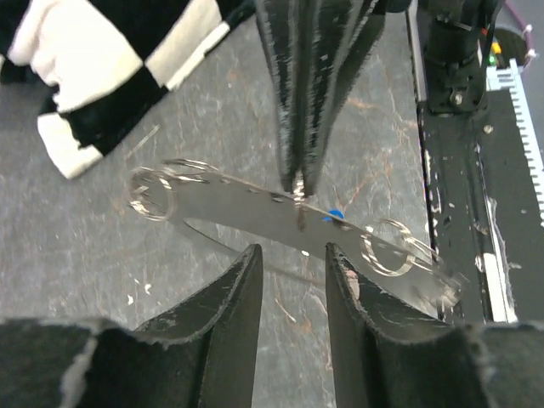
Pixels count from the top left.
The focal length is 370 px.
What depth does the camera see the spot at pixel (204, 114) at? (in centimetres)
54.9 cm.
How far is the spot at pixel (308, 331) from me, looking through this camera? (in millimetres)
386 mm.
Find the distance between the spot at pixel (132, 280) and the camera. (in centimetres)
46.1 cm.
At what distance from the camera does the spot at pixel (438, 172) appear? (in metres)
0.425 m.
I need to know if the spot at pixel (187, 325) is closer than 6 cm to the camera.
No.
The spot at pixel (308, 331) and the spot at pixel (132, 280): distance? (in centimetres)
22.6 cm.
